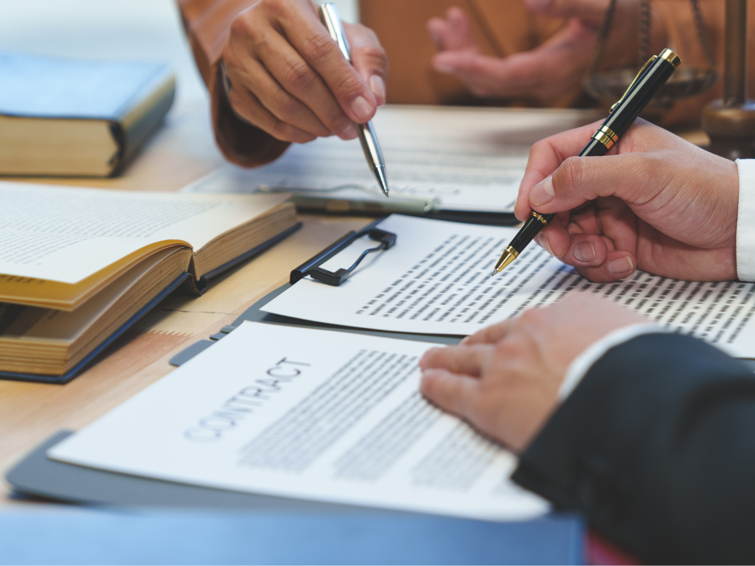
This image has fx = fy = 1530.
<question>What would a ruler say the ballpoint pen on paper at (603, 138) is, lengthwise, in inches? Round it. Leave out the unit.</question>
<answer>6</answer>
